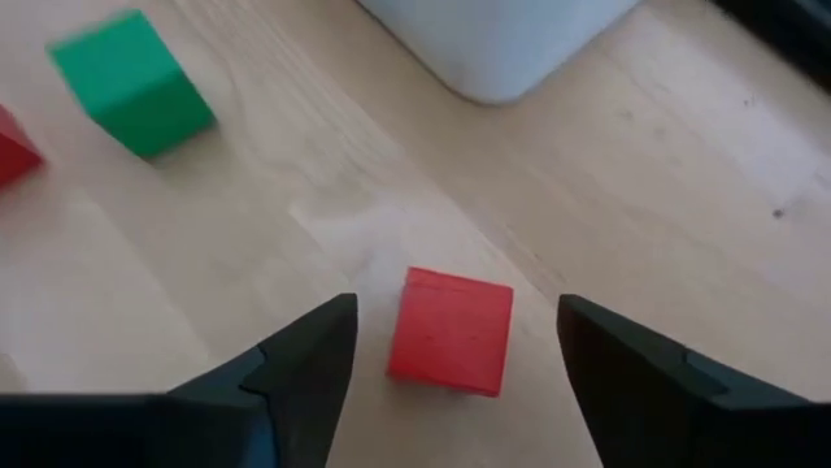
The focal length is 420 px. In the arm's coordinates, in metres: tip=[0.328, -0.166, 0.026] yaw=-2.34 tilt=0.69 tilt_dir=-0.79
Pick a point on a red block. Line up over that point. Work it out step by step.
Red block: at (455, 316)
Going straight down, the gripper lands at: (455, 311)
Error right in the picture: about 0.000 m
Error up in the picture: about -0.001 m
Picture right, in the arm's axes = (cos(yaw), sin(yaw)) = (cos(-2.34), sin(-2.34)) = (-0.696, -0.718)
Picture up, in the arm's axes = (-sin(yaw), cos(yaw)) = (0.718, -0.696)
Move = error right * picture right + error up * picture up = 0.000 * (-0.696, -0.718) + (-0.001) * (0.718, -0.696) = (-0.001, 0.001) m
Goal = tip + move = (0.328, -0.166) + (-0.001, 0.001) = (0.327, -0.165) m
Distance to move = sqrt((-0.001)^2 + 0.001^2) = 0.001 m
Lined up to begin with (within 0.02 m)? 0.001 < 0.02, so yes
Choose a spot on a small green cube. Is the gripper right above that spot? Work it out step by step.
Small green cube: at (134, 90)
Going straight down, the gripper lands at: (455, 311)
Error right in the picture: about -0.096 m
Error up in the picture: about 0.064 m
Picture right, in the arm's axes = (cos(yaw), sin(yaw)) = (cos(-2.34), sin(-2.34)) = (-0.696, -0.718)
Picture up, in the arm's axes = (-sin(yaw), cos(yaw)) = (0.718, -0.696)
Move = error right * picture right + error up * picture up = -0.096 * (-0.696, -0.718) + 0.064 * (0.718, -0.696) = (0.113, 0.024) m
Goal = tip + move = (0.328, -0.166) + (0.113, 0.024) = (0.441, -0.142) m
Distance to move = sqrt(0.113^2 + 0.024^2) = 0.116 m
Lined up (within 0.02 m)? 0.116 >= 0.02, so no
